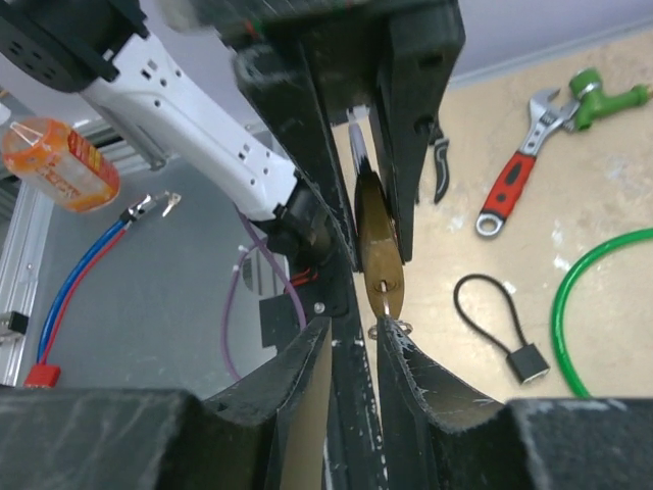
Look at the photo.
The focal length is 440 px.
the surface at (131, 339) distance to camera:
0.628 metres
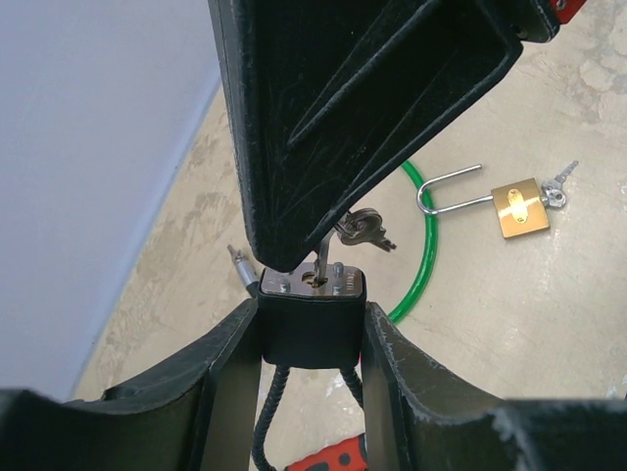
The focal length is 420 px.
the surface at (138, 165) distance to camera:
0.743 metres
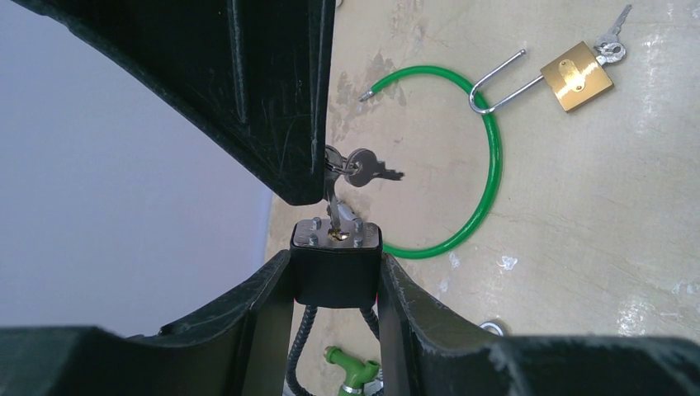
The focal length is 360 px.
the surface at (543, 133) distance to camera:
0.383 metres
